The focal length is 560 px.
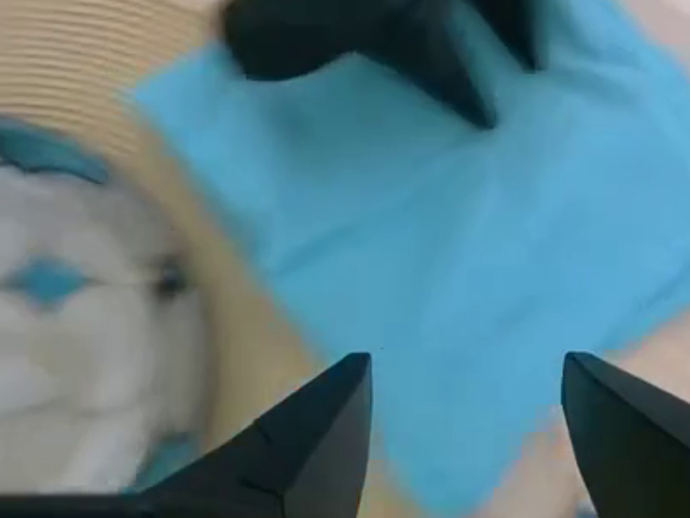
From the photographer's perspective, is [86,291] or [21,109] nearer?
[86,291]

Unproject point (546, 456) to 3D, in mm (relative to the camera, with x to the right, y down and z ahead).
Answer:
(84, 82, 220)

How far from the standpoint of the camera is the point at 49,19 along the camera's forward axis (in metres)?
0.283

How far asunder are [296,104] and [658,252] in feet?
0.604

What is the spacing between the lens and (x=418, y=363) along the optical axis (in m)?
0.233

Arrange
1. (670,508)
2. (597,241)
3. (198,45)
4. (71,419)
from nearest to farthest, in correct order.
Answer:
(670,508) → (71,419) → (597,241) → (198,45)

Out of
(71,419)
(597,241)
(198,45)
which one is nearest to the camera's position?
(71,419)

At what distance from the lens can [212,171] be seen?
0.851ft

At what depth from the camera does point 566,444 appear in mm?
221

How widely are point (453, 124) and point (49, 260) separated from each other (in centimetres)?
18.3

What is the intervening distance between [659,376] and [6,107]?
31.4cm

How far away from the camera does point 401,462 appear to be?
8.70 inches

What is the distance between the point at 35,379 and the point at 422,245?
16.1 cm

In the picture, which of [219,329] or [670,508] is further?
[219,329]

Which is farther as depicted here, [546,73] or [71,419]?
[546,73]

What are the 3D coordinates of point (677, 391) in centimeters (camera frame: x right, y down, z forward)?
(14.6, 5.8, 22.6)

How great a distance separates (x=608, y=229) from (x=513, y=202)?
4.7 cm

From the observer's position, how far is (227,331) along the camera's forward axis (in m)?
0.237

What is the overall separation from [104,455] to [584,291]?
0.206 metres

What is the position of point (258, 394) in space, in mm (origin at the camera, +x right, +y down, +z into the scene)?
(-34, 55, 229)

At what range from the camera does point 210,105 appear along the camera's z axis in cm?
26.9

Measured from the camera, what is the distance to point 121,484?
210 mm

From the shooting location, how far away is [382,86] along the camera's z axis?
0.893 ft
